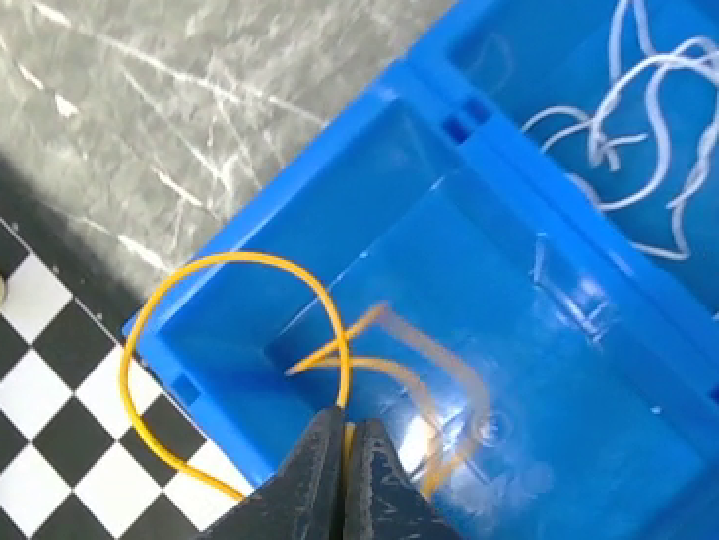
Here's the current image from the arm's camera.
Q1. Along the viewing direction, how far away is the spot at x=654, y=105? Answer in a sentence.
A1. The spot at x=654, y=105 has a depth from the camera of 38.2 cm.

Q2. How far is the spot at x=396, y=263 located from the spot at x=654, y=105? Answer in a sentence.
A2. A string stretched from the spot at x=396, y=263 to the spot at x=654, y=105 would measure 14.9 cm.

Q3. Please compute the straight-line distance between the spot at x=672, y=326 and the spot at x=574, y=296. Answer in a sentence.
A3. The Euclidean distance from the spot at x=672, y=326 to the spot at x=574, y=296 measures 6.2 cm.

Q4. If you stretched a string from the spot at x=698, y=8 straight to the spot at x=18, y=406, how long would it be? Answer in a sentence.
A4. The real-world distance between the spot at x=698, y=8 and the spot at x=18, y=406 is approximately 40.4 cm.

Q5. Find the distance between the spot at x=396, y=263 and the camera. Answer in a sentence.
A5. The spot at x=396, y=263 has a depth from the camera of 39.8 cm.

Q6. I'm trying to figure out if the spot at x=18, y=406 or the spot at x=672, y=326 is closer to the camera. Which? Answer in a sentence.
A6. Between the spot at x=672, y=326 and the spot at x=18, y=406, the nearer to the camera turns out to be the spot at x=672, y=326.

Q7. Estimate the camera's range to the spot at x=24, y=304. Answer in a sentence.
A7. Looking through the camera, the spot at x=24, y=304 is about 42.1 cm away.

